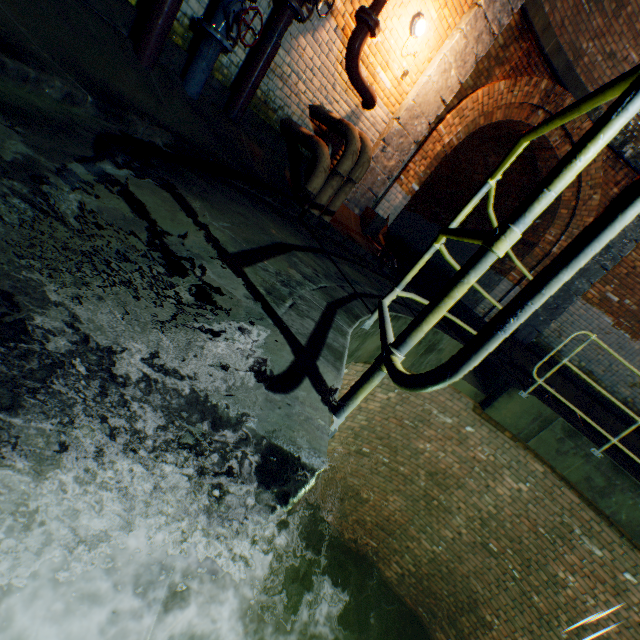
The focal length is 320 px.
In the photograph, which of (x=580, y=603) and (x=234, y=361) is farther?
(x=580, y=603)

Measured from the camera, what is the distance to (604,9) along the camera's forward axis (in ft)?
18.9

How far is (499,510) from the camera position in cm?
593

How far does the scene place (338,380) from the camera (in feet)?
4.06

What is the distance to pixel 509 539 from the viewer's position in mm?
5918

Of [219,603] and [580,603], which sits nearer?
[580,603]

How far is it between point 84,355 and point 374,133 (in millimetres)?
6217

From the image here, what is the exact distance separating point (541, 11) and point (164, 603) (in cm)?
1394

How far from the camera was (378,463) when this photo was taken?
6164 mm

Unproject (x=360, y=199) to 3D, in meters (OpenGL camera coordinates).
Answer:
(0.79, 2.35, -6.25)

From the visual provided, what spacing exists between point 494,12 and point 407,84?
63.8 inches

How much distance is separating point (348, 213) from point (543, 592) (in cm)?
762

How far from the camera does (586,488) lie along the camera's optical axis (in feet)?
16.9

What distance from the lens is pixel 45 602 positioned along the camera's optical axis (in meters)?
0.65

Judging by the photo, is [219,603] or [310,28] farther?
[219,603]

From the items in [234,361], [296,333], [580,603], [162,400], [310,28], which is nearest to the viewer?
[162,400]

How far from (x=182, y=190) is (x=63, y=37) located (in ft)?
4.94

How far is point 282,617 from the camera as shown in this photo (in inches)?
317

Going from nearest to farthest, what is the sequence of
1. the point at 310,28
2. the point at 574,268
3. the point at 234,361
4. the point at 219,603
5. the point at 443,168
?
the point at 574,268, the point at 234,361, the point at 310,28, the point at 219,603, the point at 443,168

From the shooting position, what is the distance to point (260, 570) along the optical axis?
24.6 ft

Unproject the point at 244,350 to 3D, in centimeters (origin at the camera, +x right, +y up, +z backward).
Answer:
(-25, -10, -108)

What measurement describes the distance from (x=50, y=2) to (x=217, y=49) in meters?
1.51

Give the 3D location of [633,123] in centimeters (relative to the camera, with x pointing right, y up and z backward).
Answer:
(649, 407, -662)
